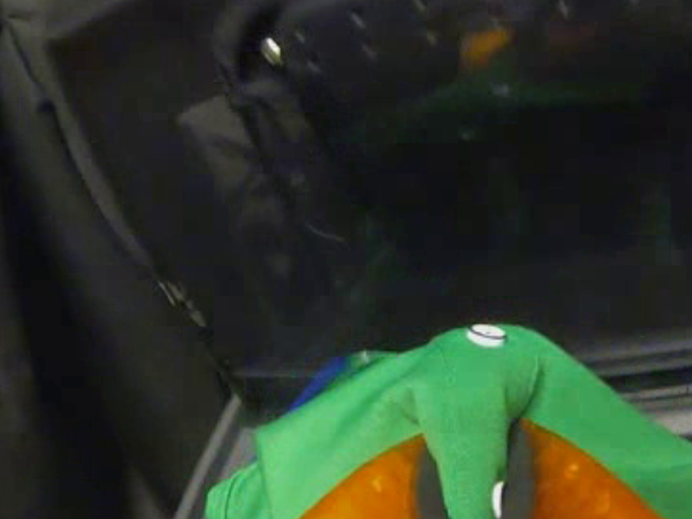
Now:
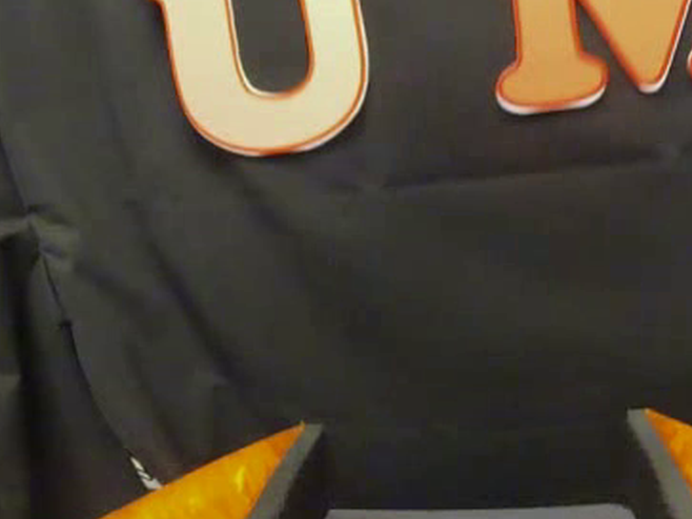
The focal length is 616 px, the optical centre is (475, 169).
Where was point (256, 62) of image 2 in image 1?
out of view
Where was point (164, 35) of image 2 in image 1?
out of view
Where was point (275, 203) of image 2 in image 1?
out of view
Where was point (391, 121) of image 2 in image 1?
out of view
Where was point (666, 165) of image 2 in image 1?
out of view
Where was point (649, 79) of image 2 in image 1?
out of view
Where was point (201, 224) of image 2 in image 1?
out of view
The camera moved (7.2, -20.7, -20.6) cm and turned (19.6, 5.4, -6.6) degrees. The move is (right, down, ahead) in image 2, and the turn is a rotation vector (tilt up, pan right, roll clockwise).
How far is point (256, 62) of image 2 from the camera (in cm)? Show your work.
In image 1: out of view, so can't triangulate
Depth by eye ≈ 73.0 cm
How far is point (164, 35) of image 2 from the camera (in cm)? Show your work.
In image 1: out of view, so can't triangulate
Depth by eye ≈ 74.3 cm
